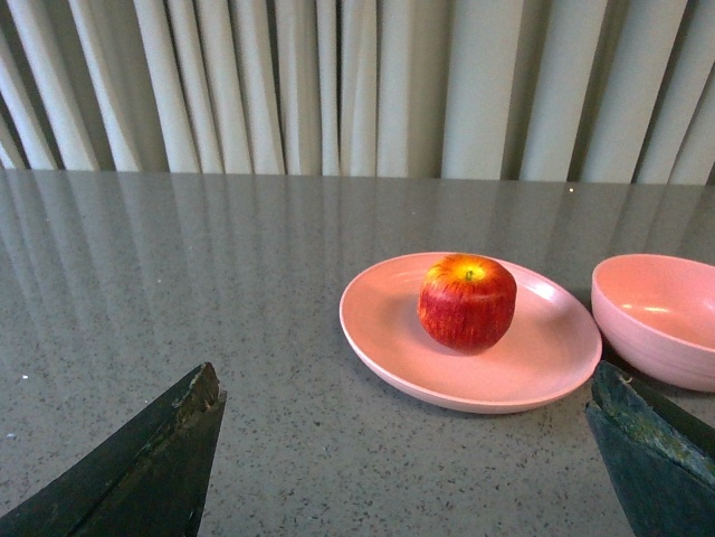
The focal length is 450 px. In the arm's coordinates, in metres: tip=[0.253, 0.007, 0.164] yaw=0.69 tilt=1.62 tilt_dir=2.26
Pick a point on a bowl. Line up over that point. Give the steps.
Bowl: pixel (660, 318)
Going straight down, the gripper lands: below the image
Offset right in the image ≈ 0.253 m
Offset up in the image ≈ 0.232 m
Image right, in the arm's axes = (cos(yaw), sin(yaw)) = (cos(0.69), sin(0.69)) = (0.771, 0.637)
Image up, in the arm's axes = (-sin(yaw), cos(yaw)) = (-0.637, 0.771)
Move = offset right * image right + offset up * image up = 0.253 * (0.771, 0.637) + 0.232 * (-0.637, 0.771) = (0.047, 0.340) m
Goal = tip + move = (0.253, 0.007) + (0.047, 0.340) = (0.300, 0.347) m
Distance to move = sqrt(0.047^2 + 0.340^2) = 0.343 m
Lined up before the move (within 0.02 m)? 0.343 >= 0.02, so no
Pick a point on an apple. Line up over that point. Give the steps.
Apple: pixel (467, 303)
Going straight down, the gripper lands: below the image
Offset right in the image ≈ 0.069 m
Offset up in the image ≈ 0.178 m
Image right, in the arm's axes = (cos(yaw), sin(yaw)) = (cos(0.69), sin(0.69)) = (0.771, 0.637)
Image up, in the arm's axes = (-sin(yaw), cos(yaw)) = (-0.637, 0.771)
Move = offset right * image right + offset up * image up = 0.069 * (0.771, 0.637) + 0.178 * (-0.637, 0.771) = (-0.060, 0.181) m
Goal = tip + move = (0.253, 0.007) + (-0.060, 0.181) = (0.193, 0.188) m
Distance to move = sqrt((-0.060)^2 + 0.181^2) = 0.191 m
Lined up before the move (within 0.02 m)? 0.191 >= 0.02, so no
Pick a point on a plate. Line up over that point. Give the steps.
Plate: pixel (380, 335)
Going straight down, the gripper lands: below the image
Offset right in the image ≈ 0.015 m
Offset up in the image ≈ 0.208 m
Image right, in the arm's axes = (cos(yaw), sin(yaw)) = (cos(0.69), sin(0.69)) = (0.771, 0.637)
Image up, in the arm's axes = (-sin(yaw), cos(yaw)) = (-0.637, 0.771)
Move = offset right * image right + offset up * image up = 0.015 * (0.771, 0.637) + 0.208 * (-0.637, 0.771) = (-0.121, 0.170) m
Goal = tip + move = (0.253, 0.007) + (-0.121, 0.170) = (0.132, 0.177) m
Distance to move = sqrt((-0.121)^2 + 0.170^2) = 0.209 m
Lined up before the move (within 0.02 m)? 0.209 >= 0.02, so no
